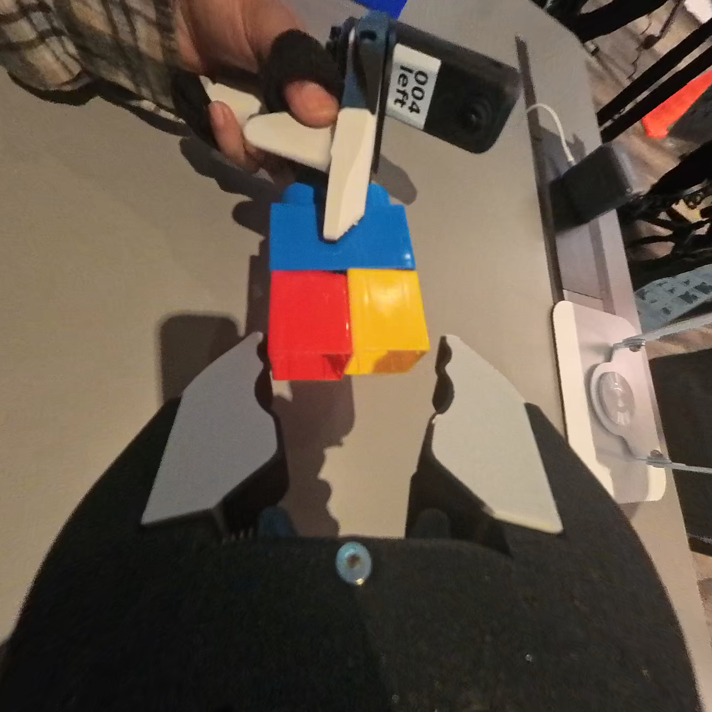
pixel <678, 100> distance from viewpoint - 239.6cm.
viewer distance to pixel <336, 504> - 21.3cm.
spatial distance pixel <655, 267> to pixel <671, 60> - 114.8cm.
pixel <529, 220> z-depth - 37.4cm.
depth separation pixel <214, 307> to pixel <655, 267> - 133.4cm.
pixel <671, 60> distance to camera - 161.3cm.
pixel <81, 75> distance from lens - 19.2cm.
